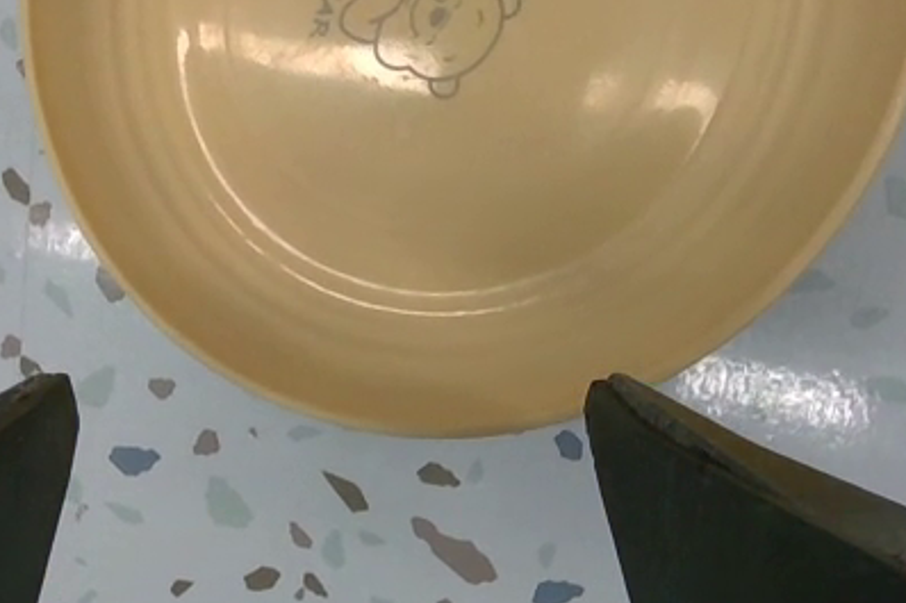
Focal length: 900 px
**Measured only along the gripper's pointing direction, how far away from the fingertips is the tan plate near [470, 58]? (in centimetres) No need to be exact. Digits only.**
9

**Where does the tan plate sit, left or right, with respect to the gripper?**
right

